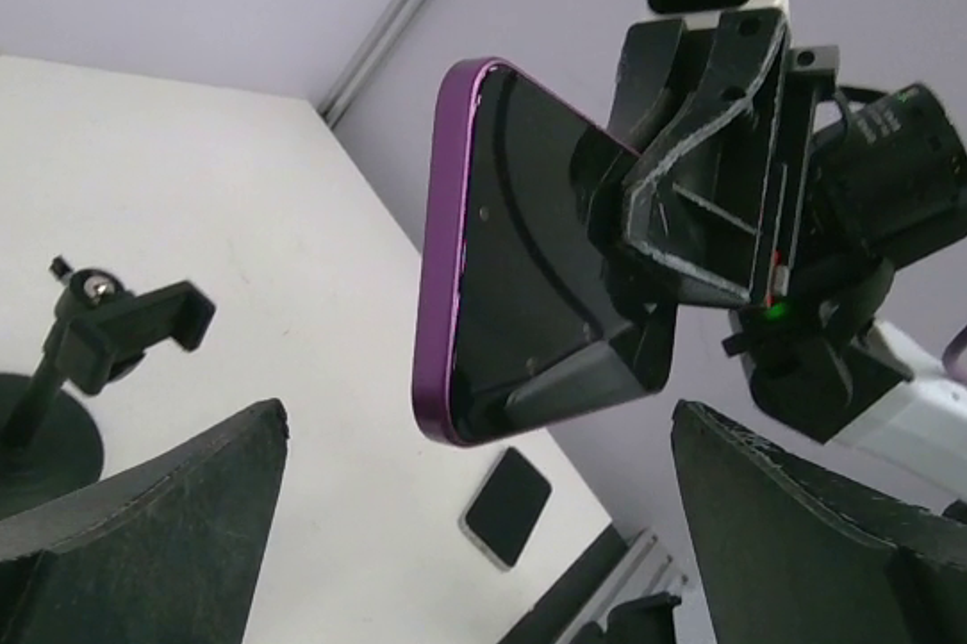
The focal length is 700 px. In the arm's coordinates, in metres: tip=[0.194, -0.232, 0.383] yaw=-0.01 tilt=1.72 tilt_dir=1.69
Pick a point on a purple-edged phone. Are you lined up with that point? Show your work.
Purple-edged phone: at (536, 338)
Going straight down, the gripper lands at: (478, 416)
Error right in the picture: about 0.001 m
Error up in the picture: about 0.009 m
Picture right, in the arm's axes = (cos(yaw), sin(yaw)) = (cos(-0.01), sin(-0.01)) = (1.000, -0.010)
Picture up, in the arm's axes = (-sin(yaw), cos(yaw)) = (0.010, 1.000)
Move = error right * picture right + error up * picture up = 0.001 * (1.000, -0.010) + 0.009 * (0.010, 1.000) = (0.001, 0.009) m
New position = tip + move = (0.194, -0.232) + (0.001, 0.009) = (0.195, -0.223) m
Length of the move = sqrt(0.001^2 + 0.009^2) = 0.009 m
Lined up (within 0.02 m)? 0.009 < 0.02, so yes
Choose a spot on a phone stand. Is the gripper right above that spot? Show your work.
Phone stand: at (4, 441)
Going straight down, the gripper lands at: (478, 416)
Error right in the picture: about -0.100 m
Error up in the picture: about 0.181 m, ignoring height (the point only appears below the landing spot because of the viewpoint)
Picture right, in the arm's axes = (cos(yaw), sin(yaw)) = (cos(-0.01), sin(-0.01)) = (1.000, -0.010)
Picture up, in the arm's axes = (-sin(yaw), cos(yaw)) = (0.010, 1.000)
Move = error right * picture right + error up * picture up = -0.100 * (1.000, -0.010) + 0.181 * (0.010, 1.000) = (-0.098, 0.182) m
New position = tip + move = (0.194, -0.232) + (-0.098, 0.182) = (0.096, -0.050) m
Length of the move = sqrt((-0.098)^2 + 0.182^2) = 0.207 m
Lined up (within 0.02 m)? 0.207 >= 0.02, so no
